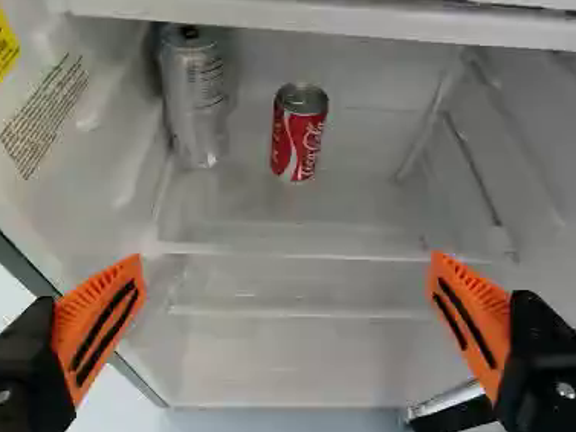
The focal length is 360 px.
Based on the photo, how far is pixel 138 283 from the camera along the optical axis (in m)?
0.181

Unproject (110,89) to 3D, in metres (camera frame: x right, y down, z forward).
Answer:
(-0.129, -0.092, 0.256)

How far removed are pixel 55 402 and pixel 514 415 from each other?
0.146m

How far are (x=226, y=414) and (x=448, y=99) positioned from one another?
599 millimetres

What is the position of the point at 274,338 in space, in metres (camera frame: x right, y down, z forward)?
(-0.020, 0.176, 0.547)

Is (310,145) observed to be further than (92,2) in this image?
Yes

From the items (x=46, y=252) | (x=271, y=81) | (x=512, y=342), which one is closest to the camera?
(x=512, y=342)

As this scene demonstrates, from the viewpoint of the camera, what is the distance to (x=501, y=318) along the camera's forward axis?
13.5 centimetres

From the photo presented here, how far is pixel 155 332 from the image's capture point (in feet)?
1.419

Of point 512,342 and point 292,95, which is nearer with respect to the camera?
point 512,342

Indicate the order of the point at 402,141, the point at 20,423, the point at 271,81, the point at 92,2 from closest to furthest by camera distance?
the point at 20,423 < the point at 92,2 < the point at 271,81 < the point at 402,141

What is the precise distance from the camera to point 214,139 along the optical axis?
40.2 cm

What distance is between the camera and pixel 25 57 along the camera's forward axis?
0.571ft

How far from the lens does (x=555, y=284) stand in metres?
0.345

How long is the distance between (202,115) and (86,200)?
0.506 feet

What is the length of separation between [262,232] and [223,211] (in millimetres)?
72

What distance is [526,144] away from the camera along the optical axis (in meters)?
0.375

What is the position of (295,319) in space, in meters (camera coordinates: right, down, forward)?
(0.010, 0.143, 0.523)

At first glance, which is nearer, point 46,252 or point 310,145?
point 46,252

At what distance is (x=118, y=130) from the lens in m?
0.288

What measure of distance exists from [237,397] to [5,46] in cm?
58.4

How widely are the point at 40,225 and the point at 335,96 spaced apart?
1.402ft

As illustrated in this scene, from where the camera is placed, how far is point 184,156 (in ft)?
1.366
